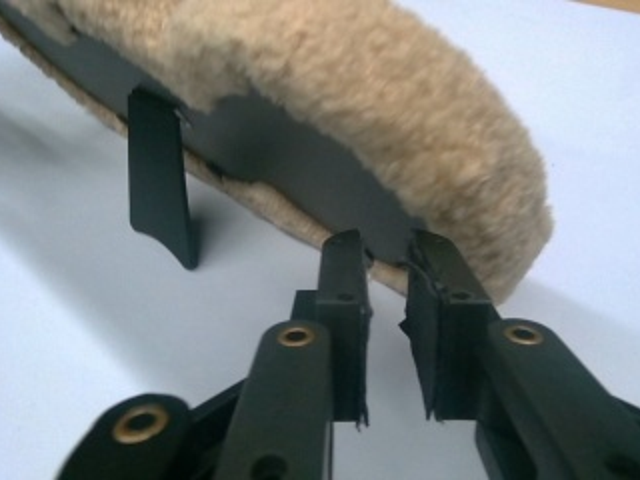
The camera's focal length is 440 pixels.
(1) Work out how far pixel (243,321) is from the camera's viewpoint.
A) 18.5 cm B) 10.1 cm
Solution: A) 18.5 cm
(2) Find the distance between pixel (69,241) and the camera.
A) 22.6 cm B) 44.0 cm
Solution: A) 22.6 cm
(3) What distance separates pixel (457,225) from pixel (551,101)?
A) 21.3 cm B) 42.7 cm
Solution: A) 21.3 cm
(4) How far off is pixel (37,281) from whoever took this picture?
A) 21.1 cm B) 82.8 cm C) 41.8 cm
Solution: A) 21.1 cm
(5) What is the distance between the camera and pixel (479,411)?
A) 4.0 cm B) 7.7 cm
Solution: B) 7.7 cm
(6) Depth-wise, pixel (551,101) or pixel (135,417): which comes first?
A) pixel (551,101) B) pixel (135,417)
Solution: B) pixel (135,417)
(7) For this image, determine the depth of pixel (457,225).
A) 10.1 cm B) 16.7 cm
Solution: A) 10.1 cm
